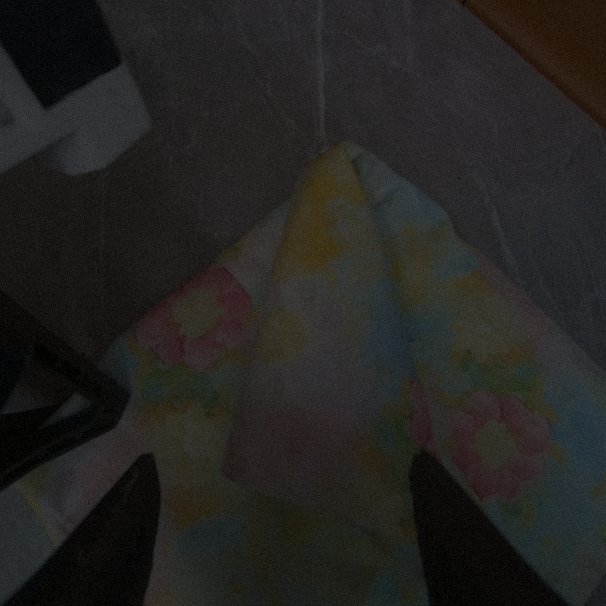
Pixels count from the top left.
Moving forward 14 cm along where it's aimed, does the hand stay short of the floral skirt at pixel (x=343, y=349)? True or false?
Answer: false
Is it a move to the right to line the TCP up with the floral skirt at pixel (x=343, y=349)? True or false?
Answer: true
